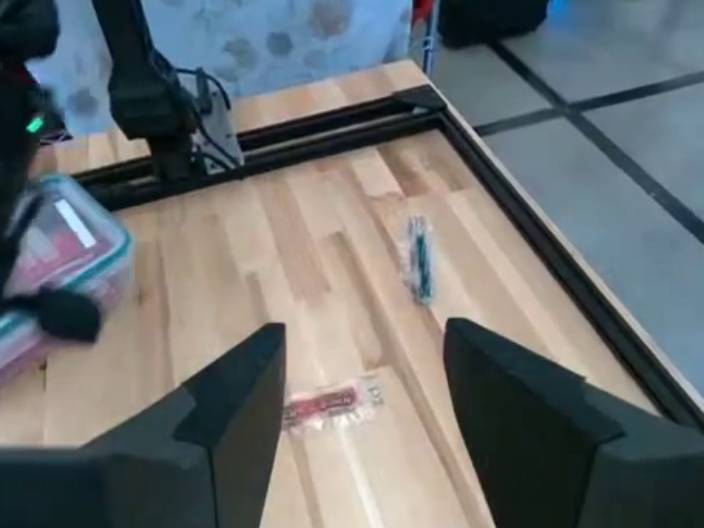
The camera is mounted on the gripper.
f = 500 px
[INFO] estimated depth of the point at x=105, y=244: 50.2 cm.
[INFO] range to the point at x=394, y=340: 50.6 cm.
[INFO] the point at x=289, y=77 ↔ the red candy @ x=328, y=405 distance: 95.4 cm.
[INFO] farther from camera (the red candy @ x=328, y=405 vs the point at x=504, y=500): The red candy @ x=328, y=405.
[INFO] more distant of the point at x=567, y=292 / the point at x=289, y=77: The point at x=289, y=77.
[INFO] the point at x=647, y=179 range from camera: 183.8 cm.
